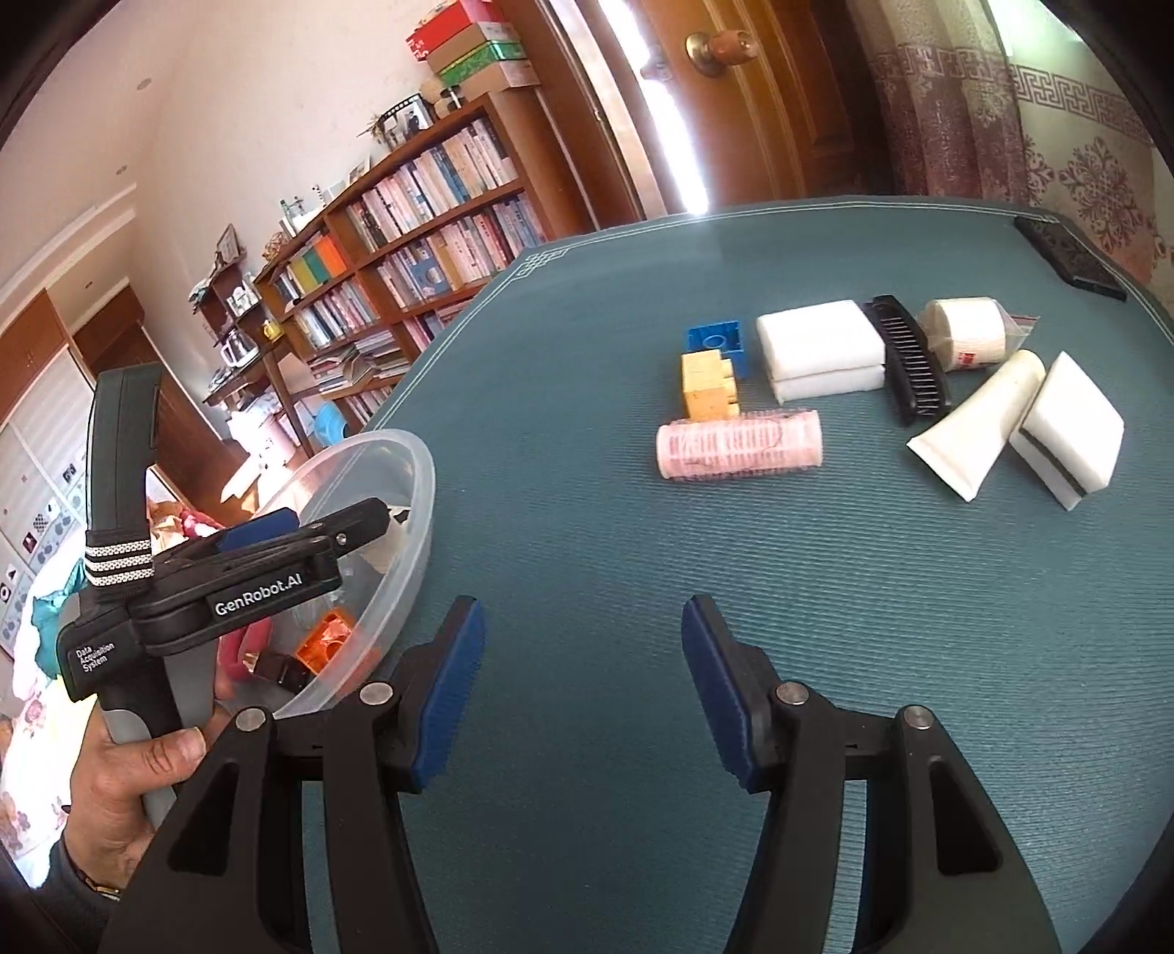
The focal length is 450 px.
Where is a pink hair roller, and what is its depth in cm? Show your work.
Pixel: (772, 442)
Endpoints: (736, 418), (742, 475)
Apparent span = √((742 - 736)² + (475 - 418)²) = 57 px
True span ≈ 2.3 cm
Distance = focal length × true span / apparent span = 450 × 2.3 / 57 = 18.2 cm
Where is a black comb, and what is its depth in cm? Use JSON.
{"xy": [915, 376], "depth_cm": 16.5}
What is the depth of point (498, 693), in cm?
16.3
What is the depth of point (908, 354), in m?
0.174
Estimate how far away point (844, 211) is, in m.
0.342
